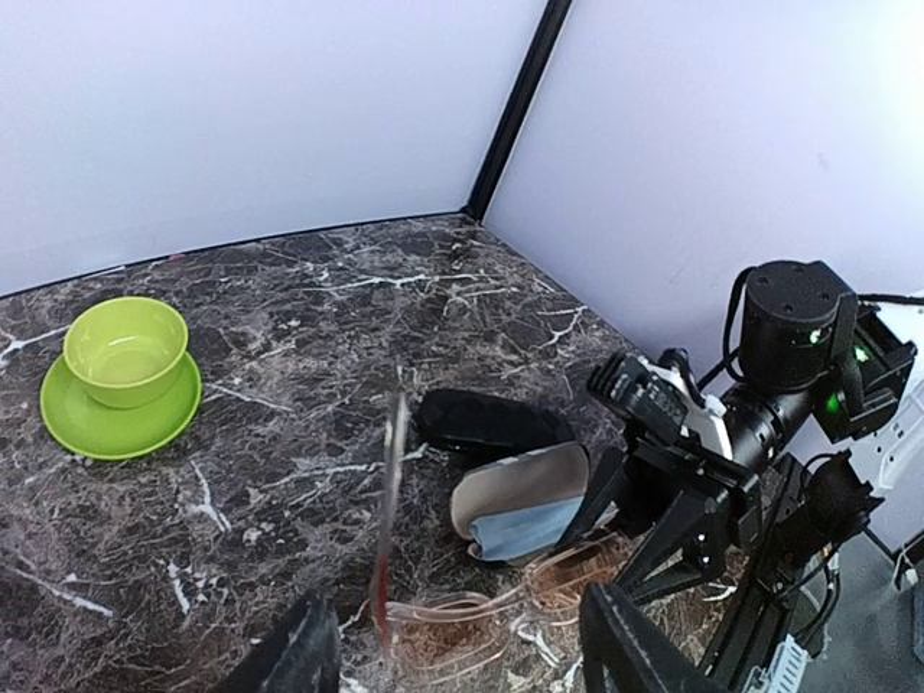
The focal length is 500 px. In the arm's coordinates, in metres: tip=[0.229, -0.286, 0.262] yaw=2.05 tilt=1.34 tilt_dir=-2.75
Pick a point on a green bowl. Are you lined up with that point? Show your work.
Green bowl: pixel (126, 345)
Where the gripper would land if lowered vertically: below the image
Error right in the image ~ -0.243 m
Error up in the image ~ 0.275 m
Image right, in the arm's axes = (cos(yaw), sin(yaw)) = (cos(2.05), sin(2.05)) = (-0.461, 0.887)
Image up, in the arm's axes = (-sin(yaw), cos(yaw)) = (-0.887, -0.461)
Move = error right * image right + error up * image up = -0.243 * (-0.461, 0.887) + 0.275 * (-0.887, -0.461) = (-0.132, -0.342) m
Target = tip + move = (0.229, -0.286) + (-0.132, -0.342) = (0.097, -0.628) m
Length of the move = sqrt((-0.132)**2 + (-0.342)**2) = 0.367 m
Lined up (within 0.02 m)? 0.367 >= 0.02, so no
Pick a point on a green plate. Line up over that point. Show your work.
Green plate: pixel (97, 432)
Where the gripper would land if lowered vertically: below the image
Error right in the image ~ -0.228 m
Error up in the image ~ 0.182 m
Image right, in the arm's axes = (cos(yaw), sin(yaw)) = (cos(2.05), sin(2.05)) = (-0.461, 0.887)
Image up, in the arm's axes = (-sin(yaw), cos(yaw)) = (-0.887, -0.461)
Move = error right * image right + error up * image up = -0.228 * (-0.461, 0.887) + 0.182 * (-0.887, -0.461) = (-0.056, -0.286) m
Target = tip + move = (0.229, -0.286) + (-0.056, -0.286) = (0.173, -0.572) m
Length of the move = sqrt((-0.056)**2 + (-0.286)**2) = 0.291 m
Lined up before moving (within 0.02 m)? 0.291 >= 0.02, so no
